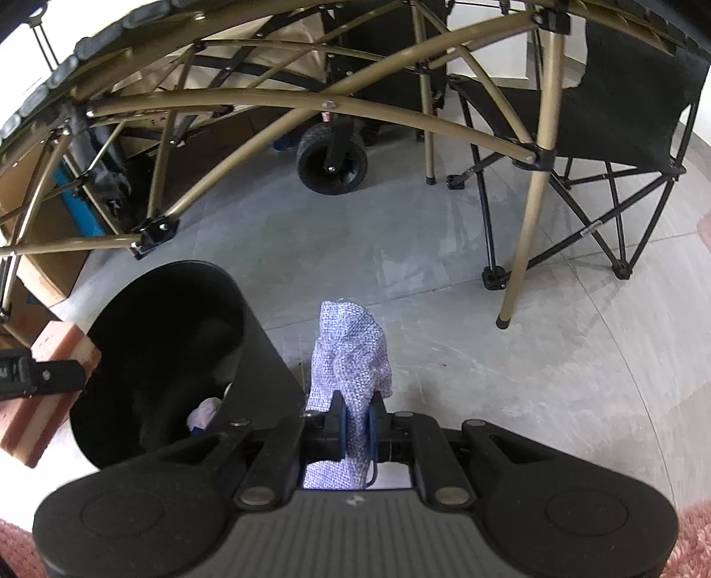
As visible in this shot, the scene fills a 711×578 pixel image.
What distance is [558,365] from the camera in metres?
0.451

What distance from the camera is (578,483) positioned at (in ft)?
0.169

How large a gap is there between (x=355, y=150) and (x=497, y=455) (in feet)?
2.387

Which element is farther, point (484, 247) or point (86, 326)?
point (86, 326)

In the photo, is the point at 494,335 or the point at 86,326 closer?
the point at 494,335

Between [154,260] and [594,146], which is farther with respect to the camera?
[154,260]

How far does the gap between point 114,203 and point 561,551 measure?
0.978 metres

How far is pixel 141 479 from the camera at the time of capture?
0.053 metres

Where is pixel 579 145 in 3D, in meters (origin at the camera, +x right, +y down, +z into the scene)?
(0.313, -0.246, 0.337)

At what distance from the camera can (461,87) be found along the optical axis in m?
0.481

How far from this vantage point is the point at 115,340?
0.298 metres

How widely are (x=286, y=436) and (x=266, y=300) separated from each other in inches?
21.87

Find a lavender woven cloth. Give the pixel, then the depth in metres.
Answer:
(351, 356), 0.150 metres

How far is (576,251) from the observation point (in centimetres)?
56.9

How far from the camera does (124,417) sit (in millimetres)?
296

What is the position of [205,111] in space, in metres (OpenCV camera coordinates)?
(-0.295, -0.408, 0.502)

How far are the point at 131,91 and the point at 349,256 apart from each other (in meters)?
0.657

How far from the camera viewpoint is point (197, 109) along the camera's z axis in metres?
0.494
